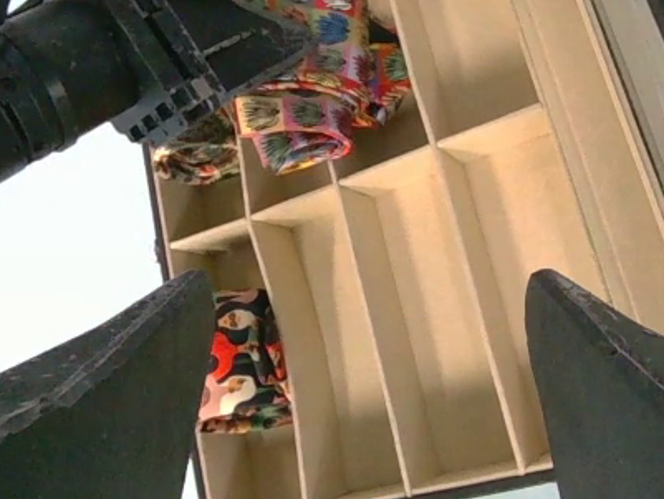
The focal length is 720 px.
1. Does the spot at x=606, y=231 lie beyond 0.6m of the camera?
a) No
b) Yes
a
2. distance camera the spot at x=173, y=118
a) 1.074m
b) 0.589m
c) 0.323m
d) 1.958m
c
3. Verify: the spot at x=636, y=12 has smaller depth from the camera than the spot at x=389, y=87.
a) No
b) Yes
b
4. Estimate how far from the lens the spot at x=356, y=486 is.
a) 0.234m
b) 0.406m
b
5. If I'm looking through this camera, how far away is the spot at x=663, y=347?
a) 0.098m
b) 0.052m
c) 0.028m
a
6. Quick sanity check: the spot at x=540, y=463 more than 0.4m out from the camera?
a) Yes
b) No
b
